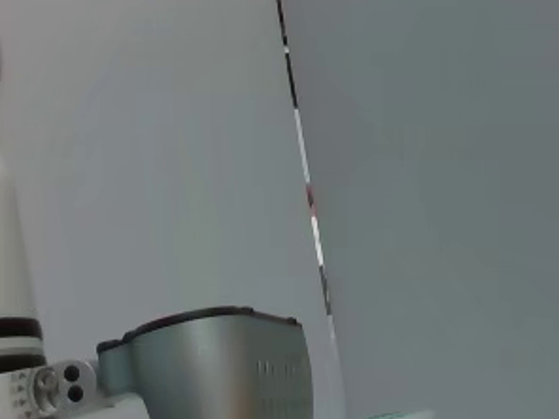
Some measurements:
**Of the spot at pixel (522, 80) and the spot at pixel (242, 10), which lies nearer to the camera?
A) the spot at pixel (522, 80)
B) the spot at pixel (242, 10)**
A)

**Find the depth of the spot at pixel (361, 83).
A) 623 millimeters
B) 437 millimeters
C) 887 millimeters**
C)

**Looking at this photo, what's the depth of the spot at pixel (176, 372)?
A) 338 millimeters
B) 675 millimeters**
A)

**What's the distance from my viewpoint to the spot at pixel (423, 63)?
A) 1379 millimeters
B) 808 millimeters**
B)

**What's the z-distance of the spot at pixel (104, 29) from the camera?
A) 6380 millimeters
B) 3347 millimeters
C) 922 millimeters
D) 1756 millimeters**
C)

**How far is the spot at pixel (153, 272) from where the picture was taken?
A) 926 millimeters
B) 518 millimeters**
A)

